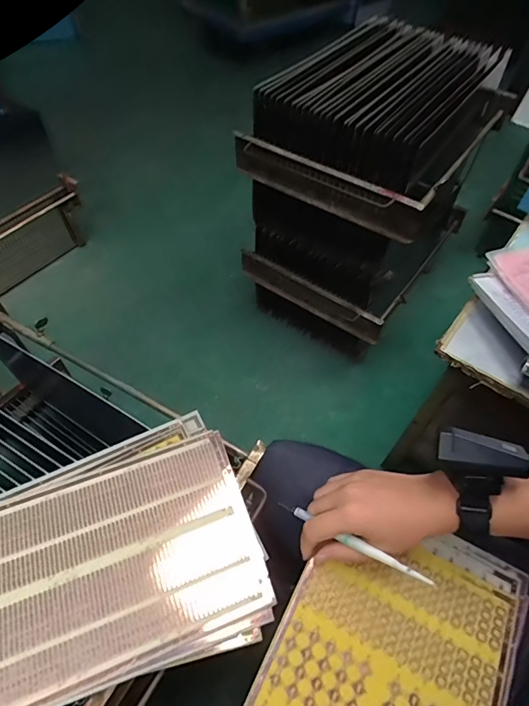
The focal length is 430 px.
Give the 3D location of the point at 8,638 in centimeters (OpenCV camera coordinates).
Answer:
(-24.0, 26.8, 40.0)

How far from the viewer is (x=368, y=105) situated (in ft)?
2.36

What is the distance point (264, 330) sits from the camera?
1.24 m

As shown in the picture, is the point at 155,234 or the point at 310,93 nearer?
the point at 310,93

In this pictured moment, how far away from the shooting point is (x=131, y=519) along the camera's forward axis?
1.528 ft

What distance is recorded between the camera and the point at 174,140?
4.658 ft

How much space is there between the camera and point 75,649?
39.8 cm

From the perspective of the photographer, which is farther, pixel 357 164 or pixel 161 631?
pixel 357 164

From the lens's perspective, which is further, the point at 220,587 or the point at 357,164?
the point at 357,164

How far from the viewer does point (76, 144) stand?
149.2cm

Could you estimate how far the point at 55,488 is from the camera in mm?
487

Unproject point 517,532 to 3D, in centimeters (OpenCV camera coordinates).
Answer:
(21.8, 15.5, 36.5)

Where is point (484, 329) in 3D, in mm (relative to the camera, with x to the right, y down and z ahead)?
(307, -33, 593)

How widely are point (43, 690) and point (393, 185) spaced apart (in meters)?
0.80

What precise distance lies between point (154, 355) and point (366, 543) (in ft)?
2.97

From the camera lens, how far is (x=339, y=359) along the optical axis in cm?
117.7

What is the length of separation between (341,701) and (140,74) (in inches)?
63.30

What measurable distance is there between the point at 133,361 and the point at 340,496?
90.5 centimetres

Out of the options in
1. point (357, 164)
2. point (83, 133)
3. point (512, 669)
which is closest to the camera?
point (512, 669)

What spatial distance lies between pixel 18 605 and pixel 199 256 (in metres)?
1.26

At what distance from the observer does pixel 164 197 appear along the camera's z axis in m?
1.51

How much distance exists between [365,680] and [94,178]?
162.7 cm

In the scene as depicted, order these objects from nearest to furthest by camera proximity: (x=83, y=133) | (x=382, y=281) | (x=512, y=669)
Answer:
(x=512, y=669), (x=382, y=281), (x=83, y=133)
